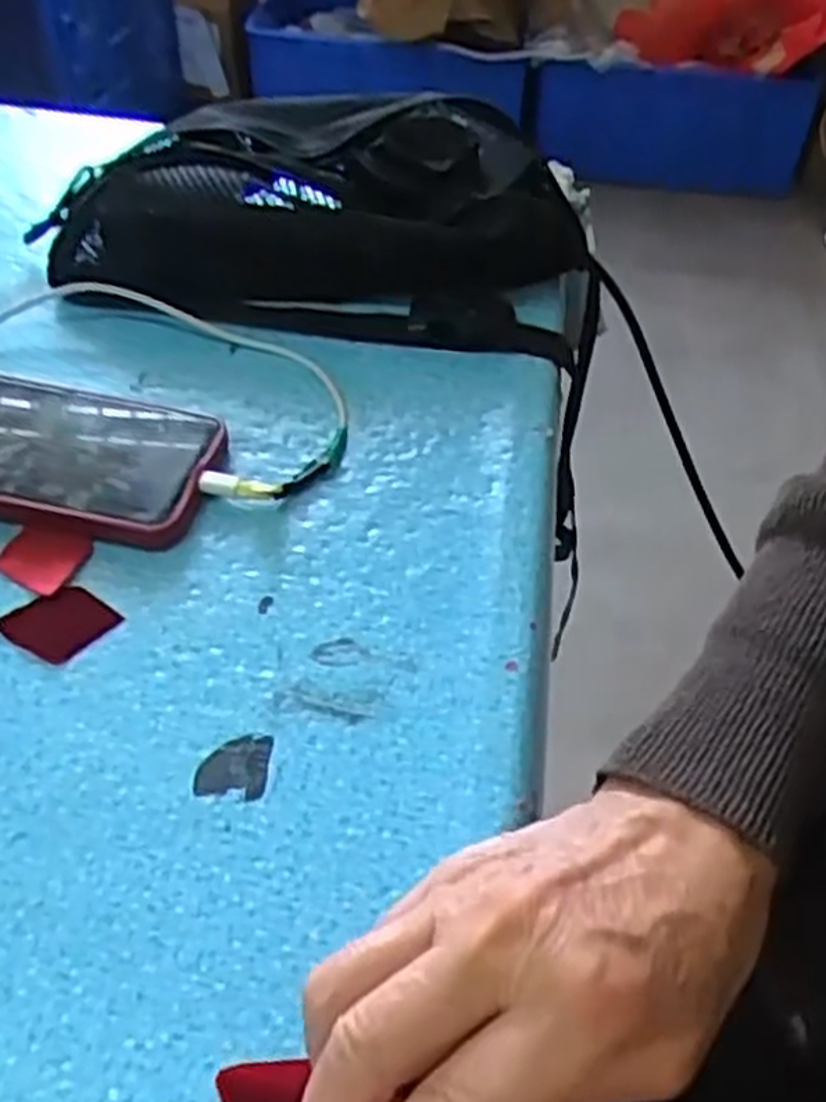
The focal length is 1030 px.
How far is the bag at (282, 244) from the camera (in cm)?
55.9
